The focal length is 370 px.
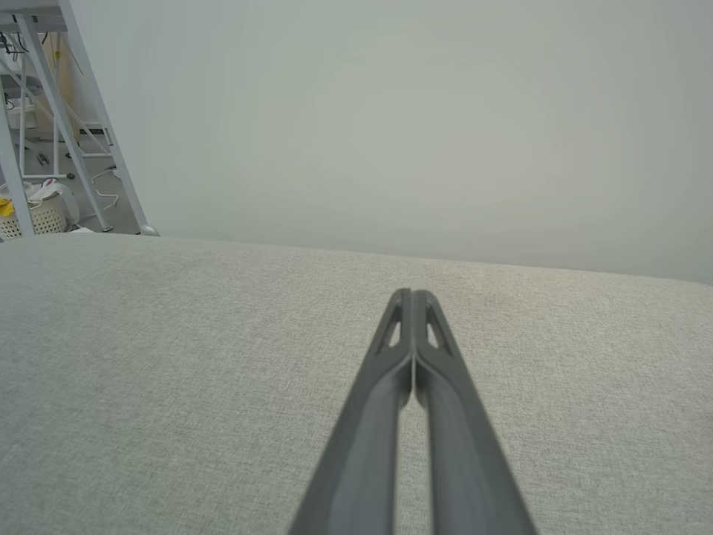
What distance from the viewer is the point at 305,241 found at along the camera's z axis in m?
0.71

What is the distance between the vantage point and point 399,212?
61.2 cm

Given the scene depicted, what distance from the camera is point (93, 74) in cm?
67.4

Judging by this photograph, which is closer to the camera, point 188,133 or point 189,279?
point 189,279

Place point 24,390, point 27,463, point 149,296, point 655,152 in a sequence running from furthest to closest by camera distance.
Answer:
1. point 655,152
2. point 149,296
3. point 24,390
4. point 27,463

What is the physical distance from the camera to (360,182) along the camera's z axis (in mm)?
606

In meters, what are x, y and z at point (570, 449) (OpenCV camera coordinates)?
(0.134, 0.115, 0.214)

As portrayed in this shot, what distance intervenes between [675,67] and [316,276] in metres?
0.49

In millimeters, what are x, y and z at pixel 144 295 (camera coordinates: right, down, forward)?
(-205, 27, 379)

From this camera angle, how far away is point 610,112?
435 mm

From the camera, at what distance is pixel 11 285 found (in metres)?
0.42

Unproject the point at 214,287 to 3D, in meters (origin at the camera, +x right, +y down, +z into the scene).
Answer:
(-0.141, 0.020, 0.382)

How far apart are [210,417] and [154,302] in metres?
0.17

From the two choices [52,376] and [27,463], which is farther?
[52,376]

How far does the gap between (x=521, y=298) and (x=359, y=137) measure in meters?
0.36

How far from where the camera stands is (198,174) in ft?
2.33

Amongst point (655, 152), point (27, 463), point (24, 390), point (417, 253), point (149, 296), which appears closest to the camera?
point (27, 463)

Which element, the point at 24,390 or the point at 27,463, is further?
the point at 24,390

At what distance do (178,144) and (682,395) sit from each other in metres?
0.78

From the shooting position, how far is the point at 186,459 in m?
0.23

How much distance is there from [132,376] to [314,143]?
1.413 feet

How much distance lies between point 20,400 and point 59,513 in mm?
111

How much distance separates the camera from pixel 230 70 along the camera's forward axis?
22.94 inches
